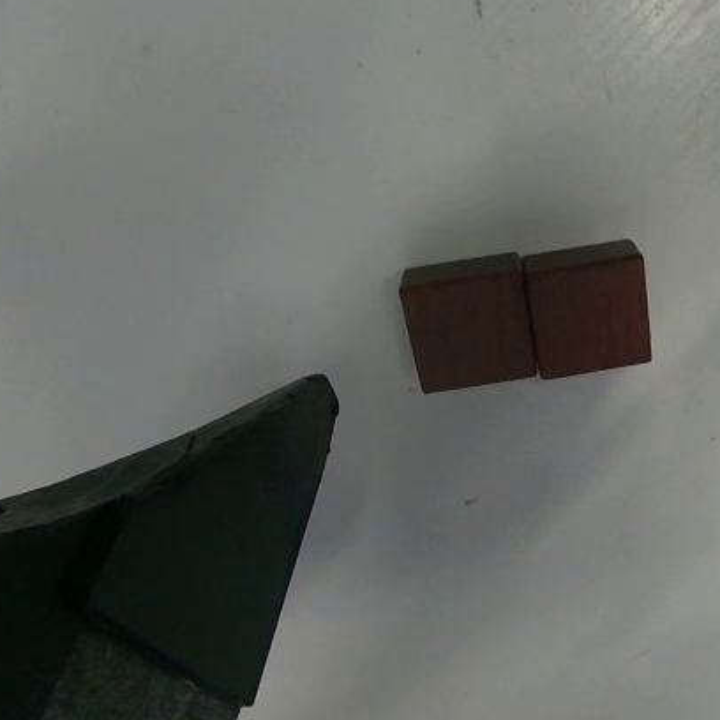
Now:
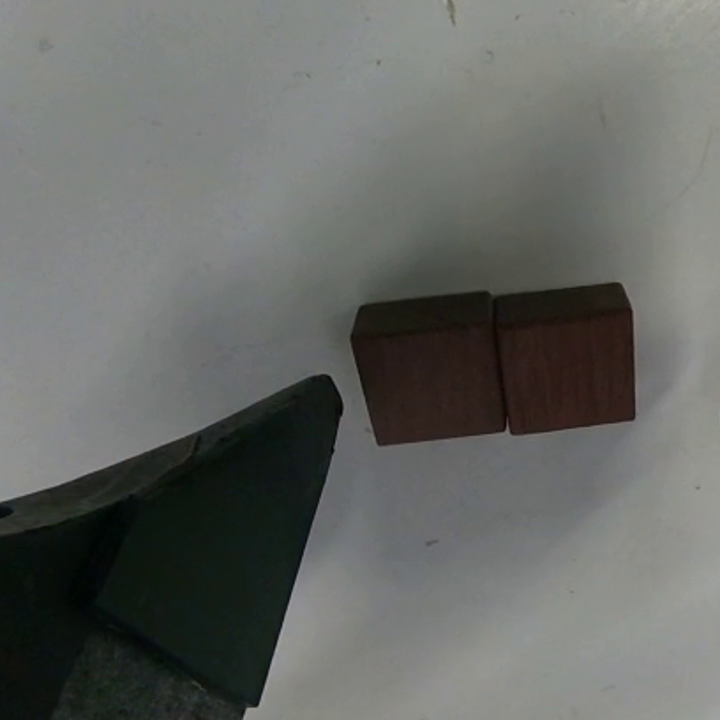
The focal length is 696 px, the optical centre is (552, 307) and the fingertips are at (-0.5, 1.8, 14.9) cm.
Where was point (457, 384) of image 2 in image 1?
[492, 330]
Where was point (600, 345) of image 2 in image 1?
[617, 290]
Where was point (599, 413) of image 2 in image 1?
[618, 356]
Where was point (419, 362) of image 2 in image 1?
[459, 310]
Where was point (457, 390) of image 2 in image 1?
[493, 336]
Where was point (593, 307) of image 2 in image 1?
[609, 257]
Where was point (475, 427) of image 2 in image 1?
[509, 373]
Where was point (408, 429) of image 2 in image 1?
[450, 376]
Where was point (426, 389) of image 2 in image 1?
[465, 335]
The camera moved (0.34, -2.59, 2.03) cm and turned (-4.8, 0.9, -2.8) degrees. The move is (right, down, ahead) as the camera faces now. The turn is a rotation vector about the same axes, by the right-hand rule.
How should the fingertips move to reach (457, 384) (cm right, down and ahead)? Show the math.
In image 1: (492, 330)
Lens distortion: small
With the camera's turn undone = (492, 330) rotated by (4.8, -0.9, 2.8) degrees = (481, 268)
Parallax in y = 268 - 384 = -116 px
Pixels from centre = 268 - 307 = -39 px
Depth = (focal length * move down - pixels from centre * move ahead) / parallax = (696 * (-2.59) - (-39) * 2.03) / (-116) = (-1802.64 - (-79.17)) / (-116) = -1723.47 / (-116) = 14.9 cm
Right of the camera = (x - centre x) * depth / focal length = (457 - 552) * 14.9 / 696 = -2.0 cm
Down from the camera = (y - centre y) * depth / focal length = (384 - 307) * 14.9 / 696 = 1.6 cm
From the fingertips = (right, down, depth) - fingertips = (-2.0, 1.6, 14.9) - (-0.5, 1.8, 14.9) = (-1.5, -0.2, 0.0) cm
Would closing now pinch that exact spot? yes
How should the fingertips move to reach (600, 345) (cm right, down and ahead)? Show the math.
In image 1: (617, 290)
Lens distortion: small
With the camera's turn undone = (617, 290) rotated by (4.8, -0.9, 2.8) degrees = (608, 234)
Parallax in y = 234 - 345 = -111 px
Pixels from centre = 234 - 307 = -73 px
Depth = (focal length * move down - pixels from centre * move ahead) / parallax = (696 * (-2.59) - (-73) * 2.03) / (-111) = (-1802.64 - (-148.19)) / (-111) = -1654.45 / (-111) = 14.9 cm
Right of the camera = (x - centre x) * depth / focal length = (600 - 552) * 14.9 / 696 = 1.0 cm
Down from the camera = (y - centre y) * depth / focal length = (345 - 307) * 14.9 / 696 = 0.8 cm
From the fingertips = (right, down, depth) - fingertips = (1.0, 0.8, 14.9) - (-0.5, 1.8, 14.9) = (1.5, -1.0, 0.0) cm
Would closing now pinch that exact spot? maybe
